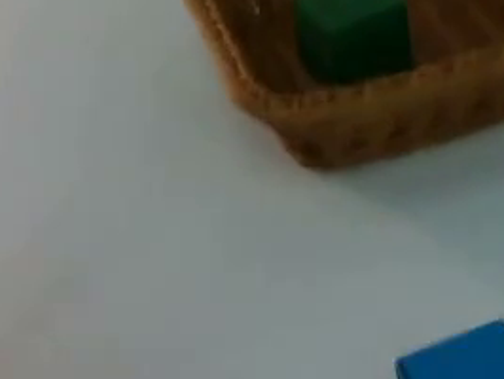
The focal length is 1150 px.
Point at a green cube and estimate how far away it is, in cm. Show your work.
Pixel: (353, 23)
Opposite edges: (299, 39), (408, 17)
Span in pixels = sqrt((408 - 299)**2 + (39 - 17)**2) = 111 px
True span ~ 6.3 cm
Depth = focal length * true span / span in pixels = 1150 * 6.3 / 111 = 65.3 cm
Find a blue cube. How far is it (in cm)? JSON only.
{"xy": [476, 374], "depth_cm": 44.9}
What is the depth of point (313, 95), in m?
0.567
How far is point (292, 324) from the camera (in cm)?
54.5
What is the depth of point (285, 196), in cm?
61.4
